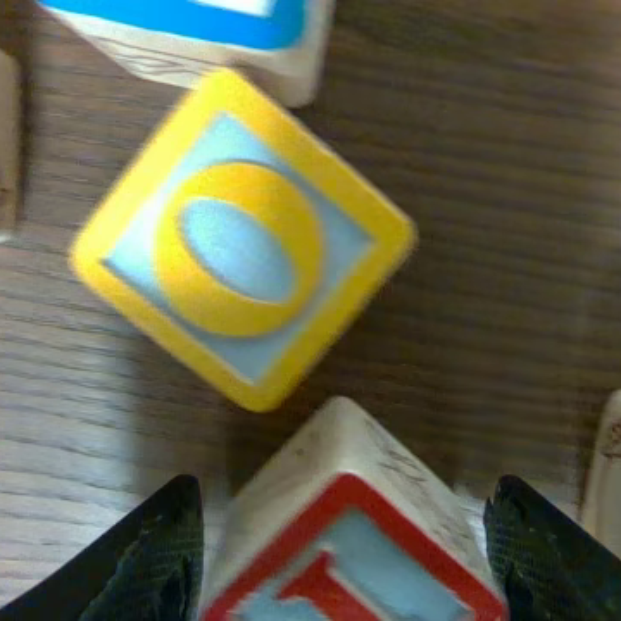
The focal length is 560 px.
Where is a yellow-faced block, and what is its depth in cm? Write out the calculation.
Location: (242, 242)
Edge pixels: (137, 158), (343, 328)
Size in the image = √((343 - 137)² + (328 - 158)²) = 267 px
Actual size ≈ 3.0 cm
Distance = focal length · actual size / size in the image = 560 · 3.0 / 267 = 6.3 cm
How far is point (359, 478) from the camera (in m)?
0.070
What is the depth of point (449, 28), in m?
0.090
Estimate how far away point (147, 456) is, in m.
0.099
